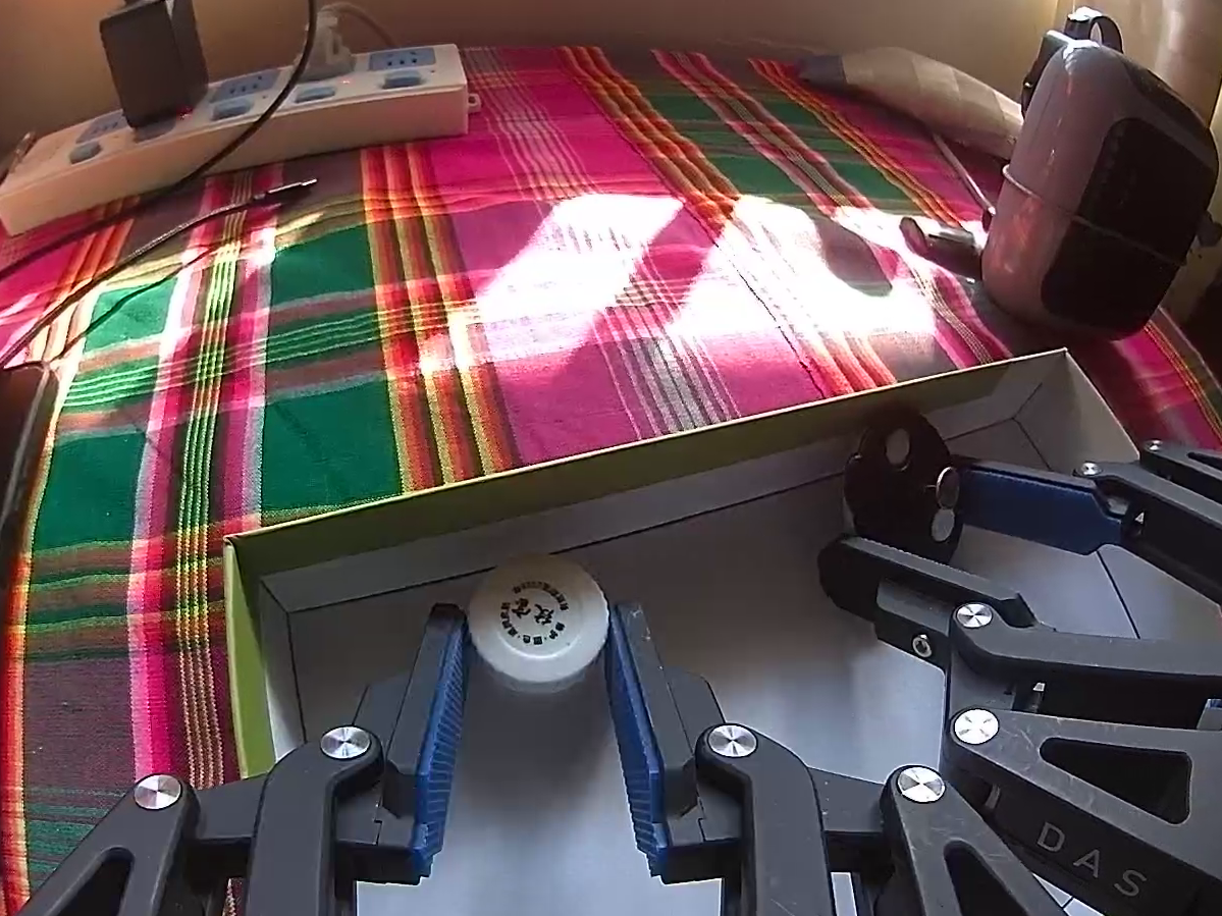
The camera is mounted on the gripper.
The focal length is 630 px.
(1) Suppose one were moved onto the camera's line of sight to the other, both keeping their distances. Which of the white bottle cap at pixel (537, 617) or the white power strip at pixel (408, 94) would do the blocking?
Solution: the white bottle cap
(2) If the gripper ignored the item closer to the image's bottom edge, which of the white bottle cap at pixel (537, 617) or the white power strip at pixel (408, 94) would it pick?
Solution: the white power strip
(3) Tearing strips off a print of this image starting at its bottom, which of the white bottle cap at pixel (537, 617) or the white power strip at pixel (408, 94) is torn away first?
Solution: the white bottle cap
